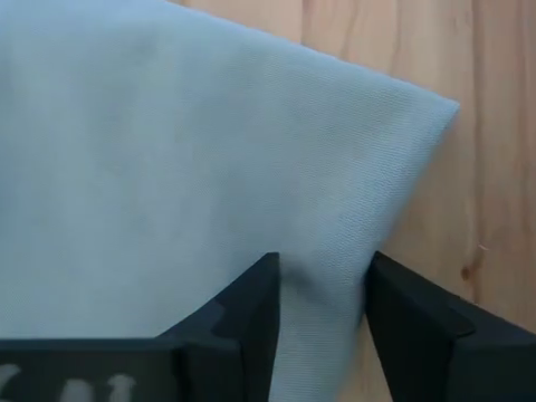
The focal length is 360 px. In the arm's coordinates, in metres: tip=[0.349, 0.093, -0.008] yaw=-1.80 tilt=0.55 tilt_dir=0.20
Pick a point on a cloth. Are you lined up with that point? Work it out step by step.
Cloth: pixel (165, 146)
Spot straight below the gripper: (318, 267)
Gap right in the picture ≈ -0.048 m
Gap up in the picture ≈ 0.039 m
Picture right, in the arm's axes = (cos(yaw), sin(yaw)) = (cos(-1.80), sin(-1.80)) = (-0.227, -0.974)
Picture up, in the arm's axes = (-sin(yaw), cos(yaw)) = (0.974, -0.227)
Move = gap right * picture right + gap up * picture up = -0.048 * (-0.227, -0.974) + 0.039 * (0.974, -0.227) = (0.049, 0.038) m
Target = tip + move = (0.349, 0.093) + (0.049, 0.038) = (0.398, 0.131) m
Length of the move = sqrt(0.049^2 + 0.038^2) = 0.062 m
Lined up (within 0.02 m)? 0.062 >= 0.02, so no
